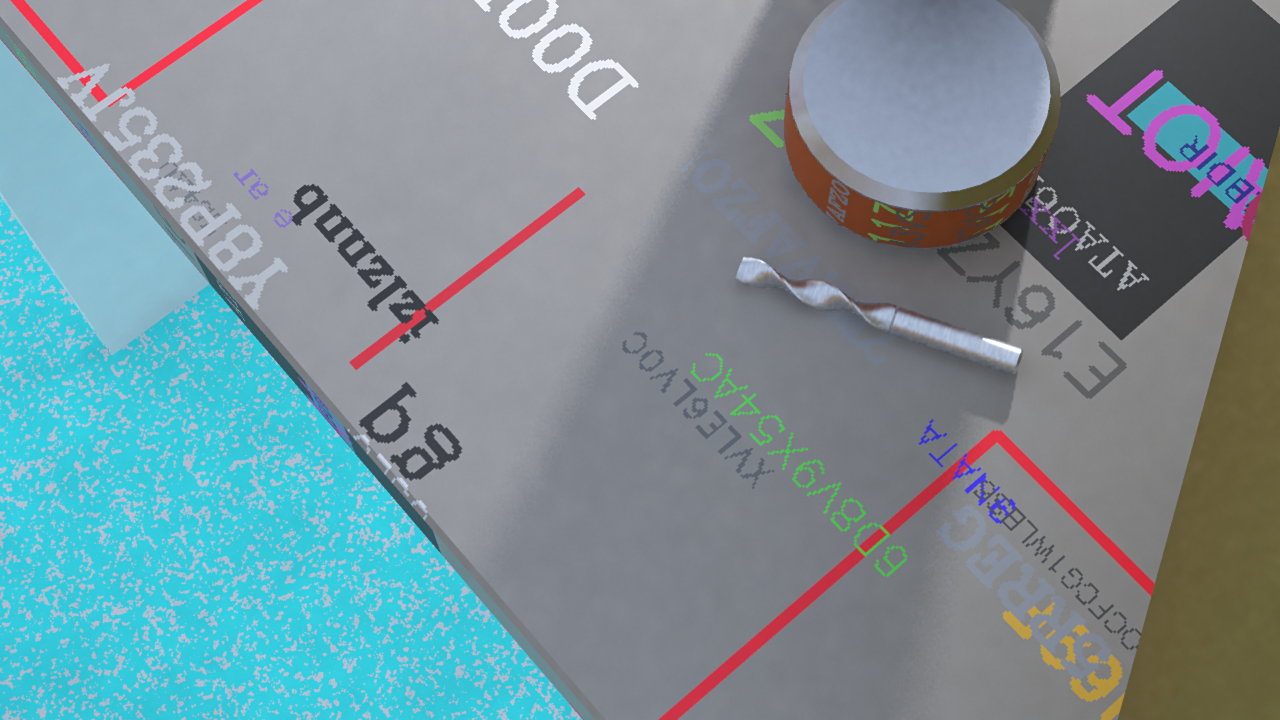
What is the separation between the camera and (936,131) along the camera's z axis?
22.97 inches

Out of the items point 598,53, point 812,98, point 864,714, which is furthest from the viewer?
point 598,53

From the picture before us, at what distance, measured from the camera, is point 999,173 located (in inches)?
22.74

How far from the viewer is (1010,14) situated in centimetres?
59.9

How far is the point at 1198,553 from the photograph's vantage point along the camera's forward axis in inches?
20.02

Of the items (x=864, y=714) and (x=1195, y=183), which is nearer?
(x=864, y=714)

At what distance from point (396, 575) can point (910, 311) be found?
2.772 ft

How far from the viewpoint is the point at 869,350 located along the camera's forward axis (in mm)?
594

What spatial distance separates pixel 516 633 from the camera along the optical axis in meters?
0.572

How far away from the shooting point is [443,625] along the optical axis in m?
1.360

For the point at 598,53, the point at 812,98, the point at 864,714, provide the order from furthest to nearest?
the point at 598,53
the point at 812,98
the point at 864,714

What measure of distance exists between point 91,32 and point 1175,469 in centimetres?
38.3

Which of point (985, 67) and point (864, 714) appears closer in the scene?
point (864, 714)

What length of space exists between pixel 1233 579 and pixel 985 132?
184mm

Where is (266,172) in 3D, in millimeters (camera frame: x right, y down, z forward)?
(-122, -61, 620)

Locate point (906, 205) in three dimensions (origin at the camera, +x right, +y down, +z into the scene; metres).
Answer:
(0.081, -0.047, 0.578)

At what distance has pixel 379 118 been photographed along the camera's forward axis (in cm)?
62.7

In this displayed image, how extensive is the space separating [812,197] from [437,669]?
0.814 metres

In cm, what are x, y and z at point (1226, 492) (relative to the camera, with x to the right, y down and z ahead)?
(15.4, 3.5, 49.8)

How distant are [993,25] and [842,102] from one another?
0.056 m

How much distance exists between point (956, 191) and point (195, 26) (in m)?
0.262

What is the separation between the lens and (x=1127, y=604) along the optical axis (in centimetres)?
56.2
